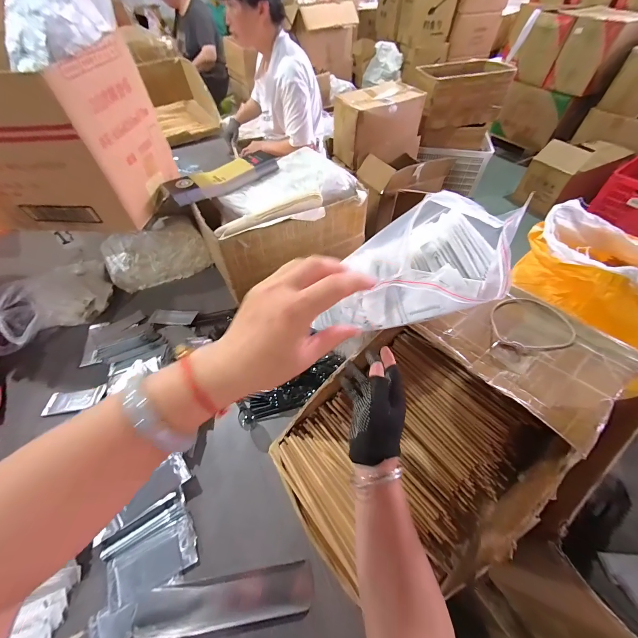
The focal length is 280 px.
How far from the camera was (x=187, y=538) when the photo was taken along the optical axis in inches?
17.37

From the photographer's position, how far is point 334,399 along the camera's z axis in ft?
1.76

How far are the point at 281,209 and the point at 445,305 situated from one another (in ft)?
1.40

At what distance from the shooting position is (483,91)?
1645 millimetres

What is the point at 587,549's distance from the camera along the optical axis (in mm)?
565

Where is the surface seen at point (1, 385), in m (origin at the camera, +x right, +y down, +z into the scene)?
(-0.707, 0.147, 0.618)

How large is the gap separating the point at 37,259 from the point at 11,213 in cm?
13.3

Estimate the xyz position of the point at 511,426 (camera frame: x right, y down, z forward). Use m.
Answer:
(0.318, 0.178, 0.459)

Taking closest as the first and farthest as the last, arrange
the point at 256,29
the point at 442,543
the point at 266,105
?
the point at 442,543
the point at 256,29
the point at 266,105

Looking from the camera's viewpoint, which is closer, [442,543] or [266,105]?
[442,543]

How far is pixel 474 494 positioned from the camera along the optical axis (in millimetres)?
455

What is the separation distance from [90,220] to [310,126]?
85.4 centimetres

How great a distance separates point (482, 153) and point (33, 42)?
2.30 meters

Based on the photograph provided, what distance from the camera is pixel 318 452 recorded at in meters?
0.48

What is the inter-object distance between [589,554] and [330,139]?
219.5 centimetres

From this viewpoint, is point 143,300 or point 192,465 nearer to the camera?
point 192,465

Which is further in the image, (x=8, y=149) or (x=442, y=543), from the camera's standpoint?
(x=8, y=149)

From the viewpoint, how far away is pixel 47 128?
17.92 inches

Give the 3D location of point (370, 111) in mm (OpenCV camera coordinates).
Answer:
(285, -1147, 1537)

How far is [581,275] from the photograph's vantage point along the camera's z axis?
47.1 cm

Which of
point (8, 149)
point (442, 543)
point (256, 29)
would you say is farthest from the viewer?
point (256, 29)

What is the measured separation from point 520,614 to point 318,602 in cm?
47.9

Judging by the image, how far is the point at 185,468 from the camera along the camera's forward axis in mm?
483
